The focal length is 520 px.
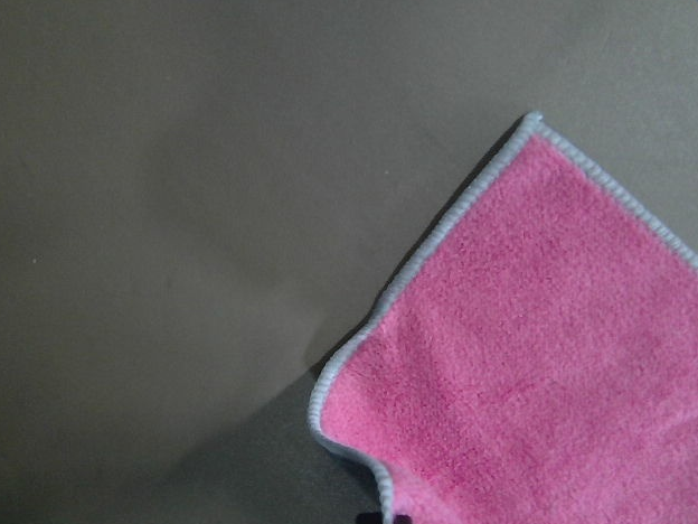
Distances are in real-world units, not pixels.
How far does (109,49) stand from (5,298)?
108mm

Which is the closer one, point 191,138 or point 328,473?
point 191,138

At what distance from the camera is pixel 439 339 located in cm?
21.4

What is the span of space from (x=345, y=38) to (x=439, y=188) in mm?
68

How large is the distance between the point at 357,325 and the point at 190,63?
0.401ft

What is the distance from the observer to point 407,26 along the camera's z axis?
0.200 meters

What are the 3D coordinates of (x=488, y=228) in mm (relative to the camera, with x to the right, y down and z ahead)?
(56, -13, 210)

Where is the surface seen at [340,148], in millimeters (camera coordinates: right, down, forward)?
(-3, -45, 206)

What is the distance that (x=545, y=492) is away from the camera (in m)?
0.225

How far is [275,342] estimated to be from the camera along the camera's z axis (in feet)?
0.711

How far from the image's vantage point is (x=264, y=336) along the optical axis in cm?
21.6

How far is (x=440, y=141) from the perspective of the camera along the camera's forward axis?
0.679 feet

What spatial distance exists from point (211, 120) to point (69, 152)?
2.24 inches

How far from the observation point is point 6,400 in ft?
0.708

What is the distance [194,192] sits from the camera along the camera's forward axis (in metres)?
0.206

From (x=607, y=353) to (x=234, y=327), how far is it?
0.516 ft

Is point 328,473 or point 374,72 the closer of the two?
point 374,72

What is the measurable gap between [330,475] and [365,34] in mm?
183

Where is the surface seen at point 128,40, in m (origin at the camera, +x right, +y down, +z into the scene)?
(-0.084, -0.084, 0.197)

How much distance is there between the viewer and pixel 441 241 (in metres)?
0.210
